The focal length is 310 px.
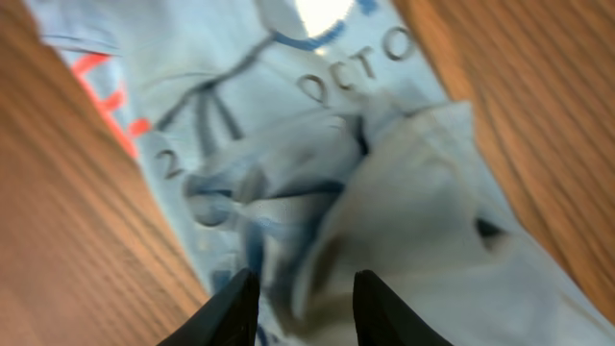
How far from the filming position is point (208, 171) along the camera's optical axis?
0.140m

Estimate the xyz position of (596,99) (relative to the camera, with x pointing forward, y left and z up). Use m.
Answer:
(0.143, -0.135, 0.033)

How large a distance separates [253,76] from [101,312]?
16.2 centimetres

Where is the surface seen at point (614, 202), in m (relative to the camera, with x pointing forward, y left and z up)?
(0.146, -0.146, -0.014)

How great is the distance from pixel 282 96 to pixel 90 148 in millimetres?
116

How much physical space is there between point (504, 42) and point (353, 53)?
0.072m

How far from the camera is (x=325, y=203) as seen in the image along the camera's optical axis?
0.130 metres

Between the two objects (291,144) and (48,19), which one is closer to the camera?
(291,144)

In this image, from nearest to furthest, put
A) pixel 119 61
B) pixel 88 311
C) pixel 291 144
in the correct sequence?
1. pixel 291 144
2. pixel 119 61
3. pixel 88 311

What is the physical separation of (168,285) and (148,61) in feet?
0.391

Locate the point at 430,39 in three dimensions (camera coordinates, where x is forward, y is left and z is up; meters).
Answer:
(0.149, -0.060, 0.064)

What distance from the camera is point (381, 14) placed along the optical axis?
141 mm

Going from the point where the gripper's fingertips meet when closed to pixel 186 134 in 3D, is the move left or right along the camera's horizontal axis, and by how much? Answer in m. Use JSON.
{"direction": "left", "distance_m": 0.055}

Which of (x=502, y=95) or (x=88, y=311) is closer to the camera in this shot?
(x=502, y=95)

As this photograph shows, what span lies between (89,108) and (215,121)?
0.081m

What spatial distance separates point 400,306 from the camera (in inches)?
2.69

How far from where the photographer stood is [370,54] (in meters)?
0.147

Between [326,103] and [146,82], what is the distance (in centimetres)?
8.0

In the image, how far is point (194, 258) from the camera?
6.20 inches

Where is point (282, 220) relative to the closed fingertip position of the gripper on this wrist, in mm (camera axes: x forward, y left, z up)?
(33, 9, 15)

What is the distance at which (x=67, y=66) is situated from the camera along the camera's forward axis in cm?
17.2

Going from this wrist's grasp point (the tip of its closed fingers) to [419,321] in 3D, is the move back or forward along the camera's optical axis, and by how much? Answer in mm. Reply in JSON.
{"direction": "back", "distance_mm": 32}

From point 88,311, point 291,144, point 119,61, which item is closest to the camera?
point 291,144

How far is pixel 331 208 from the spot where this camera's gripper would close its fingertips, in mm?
42

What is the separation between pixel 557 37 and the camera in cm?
14.3

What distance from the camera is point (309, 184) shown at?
131 millimetres
